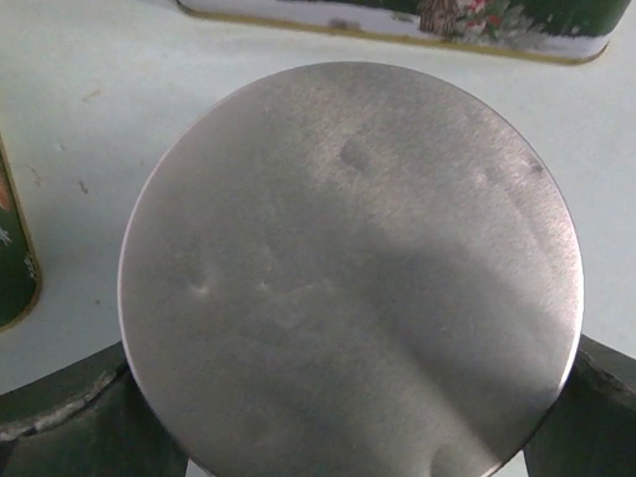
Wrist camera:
Find the depth of the surface at [199, 148]. I need it in mm. Number only.
101
What is the distance between the surface at [581, 172] and the surface at [199, 148], measured point to point? I need it in mm. Number only.
136
Length of the straight line joining the surface at [181, 192] and the surface at [481, 105]? I need it in mm. Number only.
58
Work out how far the surface at [164, 34] is from the surface at [500, 45]. I need it in mm. Number only.
128
is the surface at [457, 198] nearer to camera compared to the surface at [164, 34]
Reply YES or NO.
YES.
